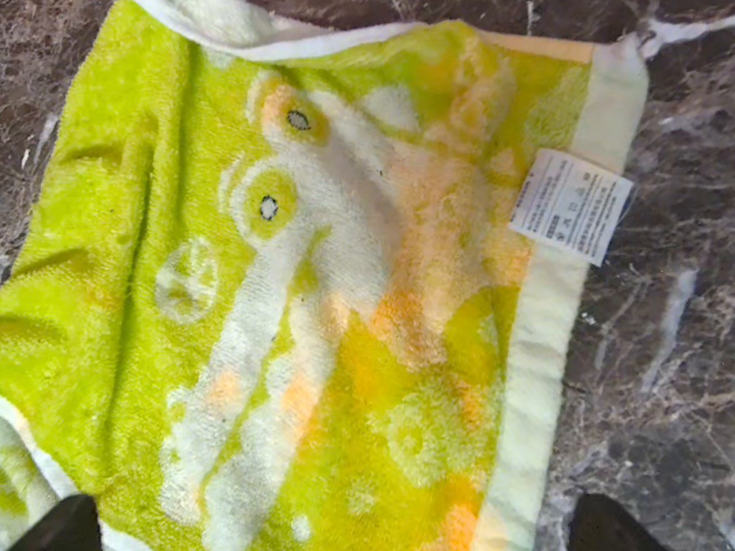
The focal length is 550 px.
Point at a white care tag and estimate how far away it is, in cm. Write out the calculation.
Pixel: (572, 197)
Opposite edges: (553, 245), (587, 162)
Apparent size = sqrt((587 - 553)^2 + (245 - 162)^2) = 90 px
Real size ≈ 3.1 cm
Depth = focal length * real size / apparent size = 550 * 3.1 / 90 = 18.9 cm
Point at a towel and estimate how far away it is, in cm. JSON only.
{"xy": [264, 349], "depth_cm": 20.6}
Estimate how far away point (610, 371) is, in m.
0.190
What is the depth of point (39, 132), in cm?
25.8
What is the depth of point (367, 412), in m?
0.194
